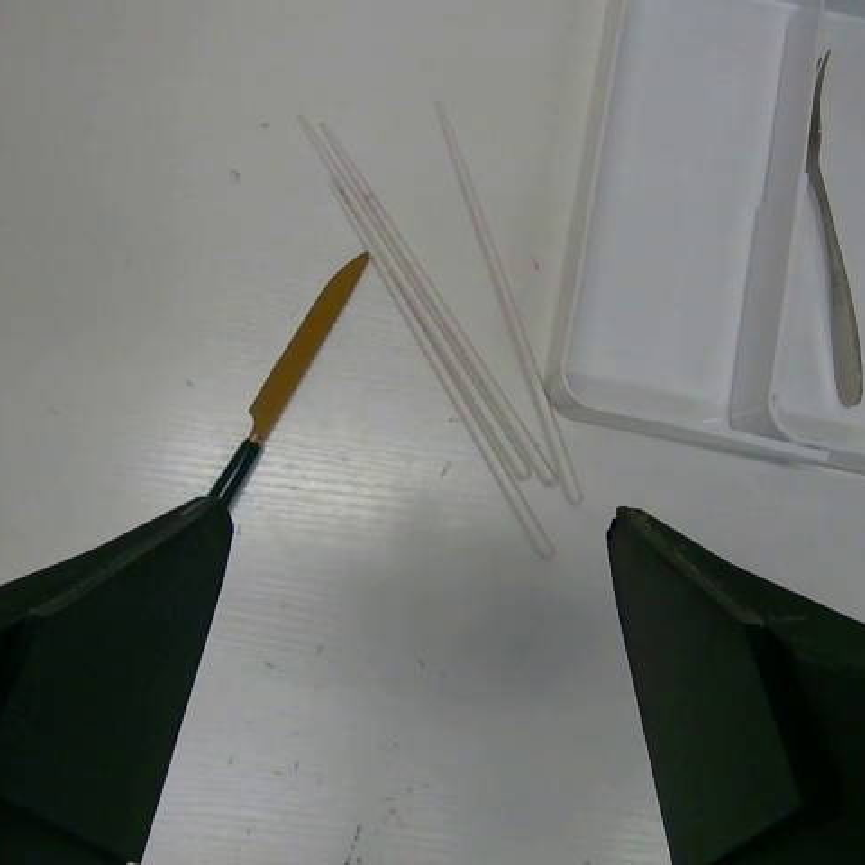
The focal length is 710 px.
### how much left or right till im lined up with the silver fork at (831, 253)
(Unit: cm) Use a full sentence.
The arm's lateral step to align the jaws with the silver fork at (831, 253) is 21.5 centimeters right.

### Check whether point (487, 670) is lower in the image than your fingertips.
Yes.

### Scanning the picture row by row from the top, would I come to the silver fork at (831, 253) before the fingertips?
Yes.

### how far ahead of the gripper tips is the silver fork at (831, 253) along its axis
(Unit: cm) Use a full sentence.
Along the gripper's pointing direction, the silver fork at (831, 253) lies ahead of the fingertips by 24.1 centimeters.

